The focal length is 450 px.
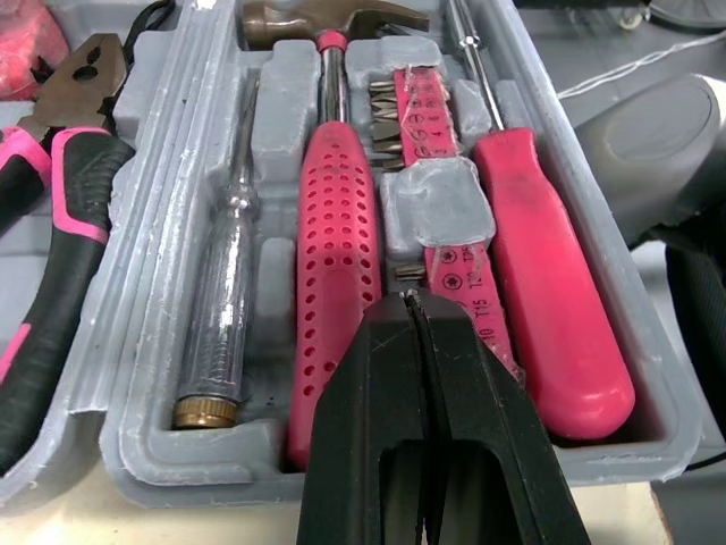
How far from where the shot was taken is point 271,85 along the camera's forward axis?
0.152 m

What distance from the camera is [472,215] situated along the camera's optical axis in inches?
4.71

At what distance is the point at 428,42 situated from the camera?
0.555 feet

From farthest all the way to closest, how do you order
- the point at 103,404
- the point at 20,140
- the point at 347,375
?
the point at 20,140 → the point at 103,404 → the point at 347,375

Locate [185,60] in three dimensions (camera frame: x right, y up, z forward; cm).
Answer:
(-6.2, 7.3, 15.6)

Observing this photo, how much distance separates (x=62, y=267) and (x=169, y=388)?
0.144 feet

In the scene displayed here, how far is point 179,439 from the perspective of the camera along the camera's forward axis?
0.088 meters

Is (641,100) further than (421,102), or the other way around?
(641,100)

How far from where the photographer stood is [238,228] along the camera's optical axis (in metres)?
0.122

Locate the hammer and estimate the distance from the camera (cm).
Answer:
(335, 249), 11.1 cm

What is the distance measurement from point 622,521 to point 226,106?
6.18 inches

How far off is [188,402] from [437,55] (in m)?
0.143

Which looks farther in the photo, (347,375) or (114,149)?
(114,149)

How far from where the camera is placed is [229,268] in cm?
11.5

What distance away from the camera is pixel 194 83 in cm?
15.0

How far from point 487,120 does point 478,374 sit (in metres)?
0.103

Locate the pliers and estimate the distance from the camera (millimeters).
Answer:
(68,170), 127 millimeters

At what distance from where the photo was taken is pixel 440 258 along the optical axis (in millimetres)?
113

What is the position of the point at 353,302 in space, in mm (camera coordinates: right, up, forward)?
(-2, -8, 105)
